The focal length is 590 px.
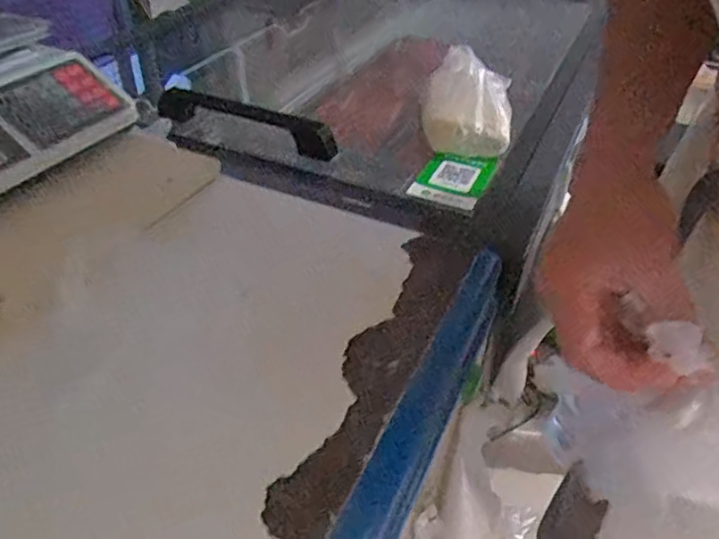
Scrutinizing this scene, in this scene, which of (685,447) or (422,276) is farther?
(422,276)

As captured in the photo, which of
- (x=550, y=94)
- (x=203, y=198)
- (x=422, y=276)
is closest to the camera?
(x=422, y=276)

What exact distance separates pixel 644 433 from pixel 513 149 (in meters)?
0.51

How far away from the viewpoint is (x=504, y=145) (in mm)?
760

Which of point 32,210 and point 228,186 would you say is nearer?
point 32,210

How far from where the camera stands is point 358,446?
37.3 cm

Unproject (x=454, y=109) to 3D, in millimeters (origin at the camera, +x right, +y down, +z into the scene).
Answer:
(123, -207, 756)

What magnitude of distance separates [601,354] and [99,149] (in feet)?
1.70

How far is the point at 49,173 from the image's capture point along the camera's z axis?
0.56 m

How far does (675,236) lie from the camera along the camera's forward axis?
1.465 ft

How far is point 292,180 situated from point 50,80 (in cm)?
26.8

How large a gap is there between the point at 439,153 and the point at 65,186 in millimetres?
430

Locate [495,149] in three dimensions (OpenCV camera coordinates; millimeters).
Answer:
(175, -154, 751)

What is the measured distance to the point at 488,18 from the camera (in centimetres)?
159.2

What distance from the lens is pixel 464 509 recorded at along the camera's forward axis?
1.739 feet

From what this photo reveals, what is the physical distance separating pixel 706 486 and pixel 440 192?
1.459 feet

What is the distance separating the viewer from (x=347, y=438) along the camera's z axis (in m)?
0.38

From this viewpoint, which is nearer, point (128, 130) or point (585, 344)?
point (585, 344)

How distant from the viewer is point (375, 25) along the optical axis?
1.94 m

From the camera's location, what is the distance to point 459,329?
1.573 feet

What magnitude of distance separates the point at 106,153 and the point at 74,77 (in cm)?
8.4

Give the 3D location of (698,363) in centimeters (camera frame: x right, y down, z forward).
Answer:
(18.7, 5.2, 31.9)

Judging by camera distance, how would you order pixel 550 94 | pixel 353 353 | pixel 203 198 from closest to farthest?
pixel 353 353, pixel 203 198, pixel 550 94
